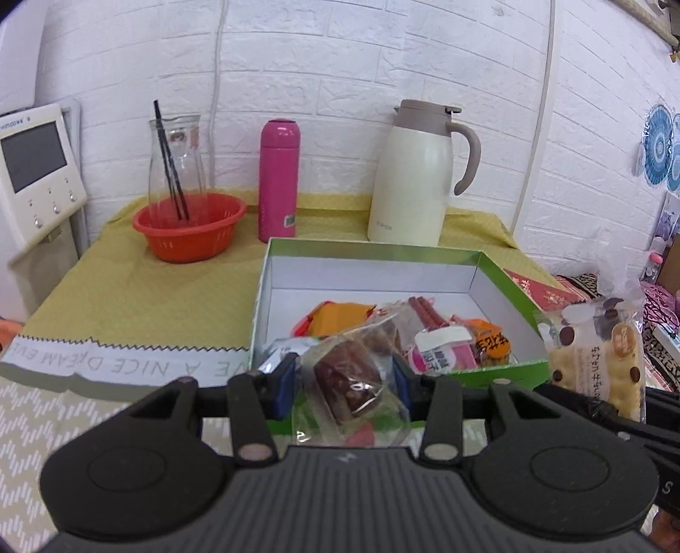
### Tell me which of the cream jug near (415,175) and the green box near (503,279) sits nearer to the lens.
The green box

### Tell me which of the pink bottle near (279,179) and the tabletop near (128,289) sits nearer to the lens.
The tabletop

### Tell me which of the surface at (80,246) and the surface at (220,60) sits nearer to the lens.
The surface at (220,60)

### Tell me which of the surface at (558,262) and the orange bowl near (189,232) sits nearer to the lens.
The orange bowl near (189,232)

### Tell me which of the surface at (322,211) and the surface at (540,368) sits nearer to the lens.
The surface at (540,368)

